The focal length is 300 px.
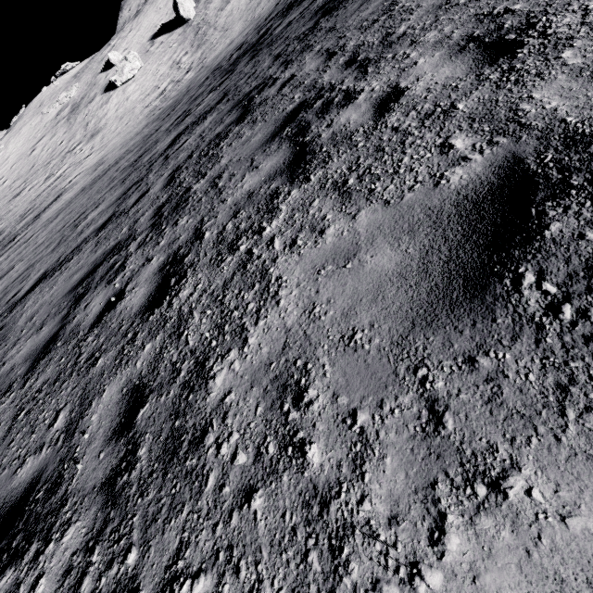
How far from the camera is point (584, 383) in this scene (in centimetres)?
107

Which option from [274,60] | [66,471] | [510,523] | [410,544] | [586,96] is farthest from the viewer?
[274,60]

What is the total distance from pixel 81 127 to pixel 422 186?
126 feet

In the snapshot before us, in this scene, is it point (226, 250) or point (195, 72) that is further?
point (195, 72)

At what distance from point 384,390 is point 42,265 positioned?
9824mm

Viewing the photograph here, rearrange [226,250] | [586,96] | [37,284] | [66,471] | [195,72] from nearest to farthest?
[586,96]
[66,471]
[226,250]
[37,284]
[195,72]

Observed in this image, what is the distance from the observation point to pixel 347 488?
1.24 meters

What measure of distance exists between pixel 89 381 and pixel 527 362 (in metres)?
3.41

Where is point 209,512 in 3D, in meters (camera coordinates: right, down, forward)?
(-0.43, 1.08, 1.47)

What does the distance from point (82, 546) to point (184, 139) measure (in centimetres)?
937

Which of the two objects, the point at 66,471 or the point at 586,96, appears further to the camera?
the point at 66,471

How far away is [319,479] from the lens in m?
1.32

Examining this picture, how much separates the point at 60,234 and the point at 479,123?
11667 millimetres

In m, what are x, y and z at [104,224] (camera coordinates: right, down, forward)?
(-4.60, -1.72, 7.09)

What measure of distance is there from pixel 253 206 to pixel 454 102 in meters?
2.16

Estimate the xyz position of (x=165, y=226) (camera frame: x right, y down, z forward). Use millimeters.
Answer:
(-2035, -1086, 4602)

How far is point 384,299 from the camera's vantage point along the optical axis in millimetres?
1720

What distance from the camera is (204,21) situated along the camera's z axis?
28953 mm

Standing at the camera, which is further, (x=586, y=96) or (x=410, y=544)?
(x=586, y=96)

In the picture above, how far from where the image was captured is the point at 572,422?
1.03 m

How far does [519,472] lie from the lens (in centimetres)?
102

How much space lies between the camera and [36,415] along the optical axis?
2.97m

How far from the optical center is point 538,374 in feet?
3.79
